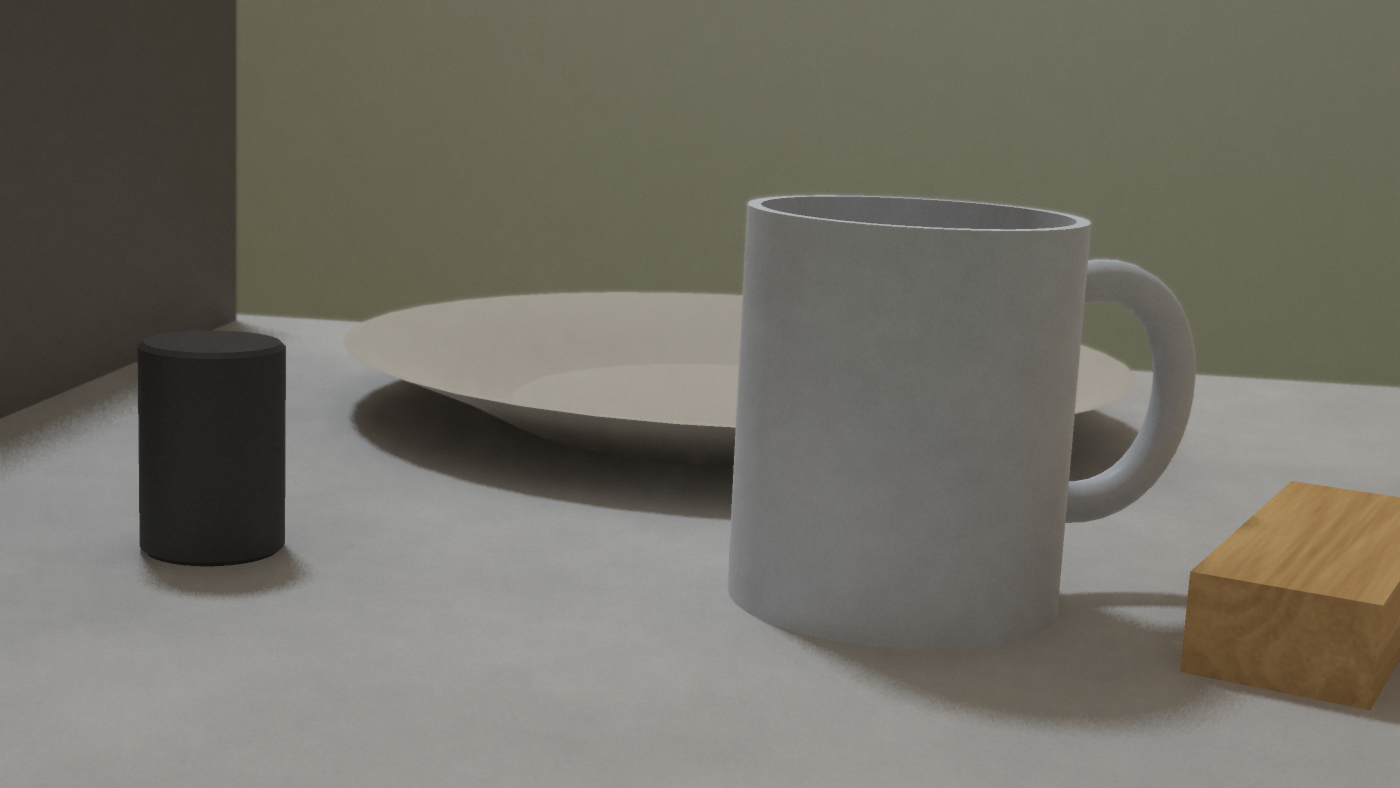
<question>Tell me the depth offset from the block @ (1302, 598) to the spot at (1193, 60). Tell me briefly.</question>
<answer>Depth-wise, the spot at (1193, 60) exceeds the block @ (1302, 598) by 2.597 m.</answer>
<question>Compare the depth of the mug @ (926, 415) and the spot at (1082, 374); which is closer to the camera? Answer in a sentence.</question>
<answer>Between the mug @ (926, 415) and the spot at (1082, 374), the one closer to the camera is the mug @ (926, 415).</answer>
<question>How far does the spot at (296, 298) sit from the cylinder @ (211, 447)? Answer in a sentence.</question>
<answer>The actual distance between the cylinder @ (211, 447) and the spot at (296, 298) is close to 3.182 m.</answer>
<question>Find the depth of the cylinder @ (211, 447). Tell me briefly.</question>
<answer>The camera is separated from the cylinder @ (211, 447) by 0.425 m.</answer>
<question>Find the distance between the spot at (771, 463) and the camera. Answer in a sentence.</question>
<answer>The camera is separated from the spot at (771, 463) by 0.405 m.</answer>
